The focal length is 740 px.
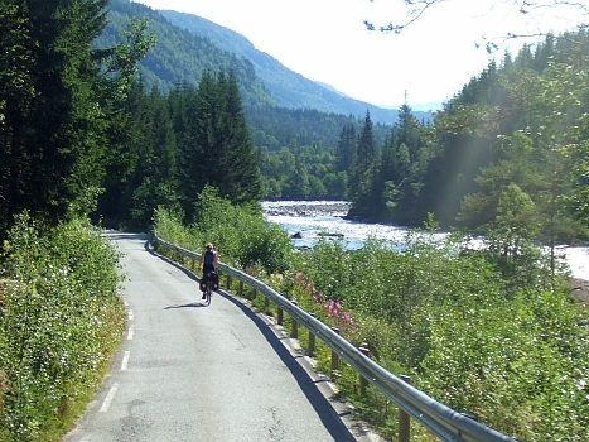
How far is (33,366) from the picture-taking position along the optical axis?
9.12m

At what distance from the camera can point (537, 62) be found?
7299mm

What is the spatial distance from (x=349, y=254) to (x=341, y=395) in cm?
1361

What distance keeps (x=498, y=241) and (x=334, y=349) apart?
20673 mm

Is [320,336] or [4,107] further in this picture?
[4,107]

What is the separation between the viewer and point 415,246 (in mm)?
19182

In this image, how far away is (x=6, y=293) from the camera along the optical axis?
10734 mm

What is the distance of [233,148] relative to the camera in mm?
64537

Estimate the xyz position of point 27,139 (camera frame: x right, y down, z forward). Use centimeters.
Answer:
(-746, -228, 2146)

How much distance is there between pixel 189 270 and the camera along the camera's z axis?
3288 centimetres

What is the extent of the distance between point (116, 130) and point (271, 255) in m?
10.4

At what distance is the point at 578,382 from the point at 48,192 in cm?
1662

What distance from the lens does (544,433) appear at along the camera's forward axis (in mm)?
7606

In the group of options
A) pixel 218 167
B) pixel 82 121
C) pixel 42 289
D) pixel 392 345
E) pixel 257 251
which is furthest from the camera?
pixel 218 167

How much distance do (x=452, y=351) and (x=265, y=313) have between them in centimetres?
1061

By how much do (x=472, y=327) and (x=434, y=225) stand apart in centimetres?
868

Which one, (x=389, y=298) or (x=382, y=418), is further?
(x=389, y=298)

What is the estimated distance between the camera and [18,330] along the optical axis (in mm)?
9430

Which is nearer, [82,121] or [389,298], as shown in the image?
[389,298]

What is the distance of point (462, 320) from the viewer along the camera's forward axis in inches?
520

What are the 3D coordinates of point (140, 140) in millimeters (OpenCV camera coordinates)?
(-15499, -8108, 76631)

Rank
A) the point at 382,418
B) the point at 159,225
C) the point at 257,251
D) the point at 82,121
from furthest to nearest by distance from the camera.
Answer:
1. the point at 159,225
2. the point at 257,251
3. the point at 82,121
4. the point at 382,418

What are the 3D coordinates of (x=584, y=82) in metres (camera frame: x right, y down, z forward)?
(2.32, -1.11, 5.78)
